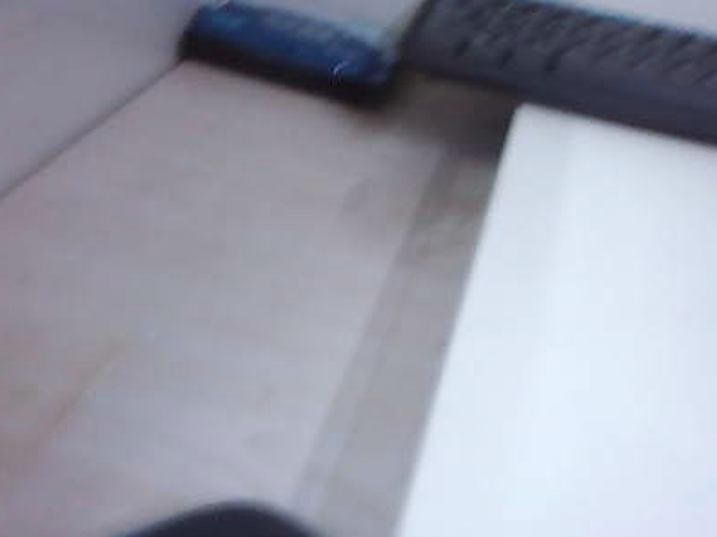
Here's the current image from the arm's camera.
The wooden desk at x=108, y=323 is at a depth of 33 centimetres.
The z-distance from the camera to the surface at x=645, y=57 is 45 centimetres.
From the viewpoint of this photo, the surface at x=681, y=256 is 33 centimetres away.
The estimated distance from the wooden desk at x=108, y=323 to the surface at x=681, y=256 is 23 centimetres.
